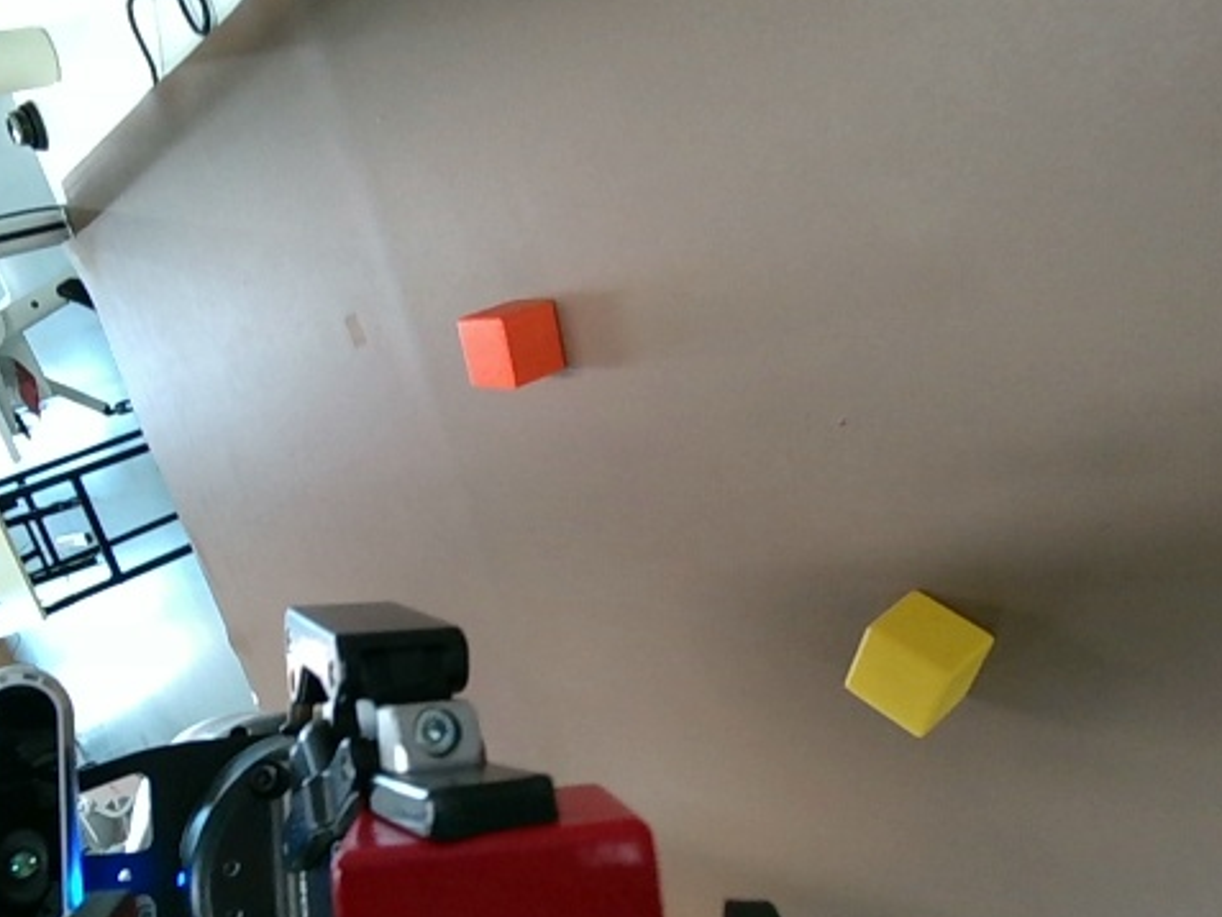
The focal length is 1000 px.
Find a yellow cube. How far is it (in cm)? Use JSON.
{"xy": [918, 659], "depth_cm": 51.6}
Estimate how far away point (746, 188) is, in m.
0.533
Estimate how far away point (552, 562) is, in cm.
81.1
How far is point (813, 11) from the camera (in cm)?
46.7
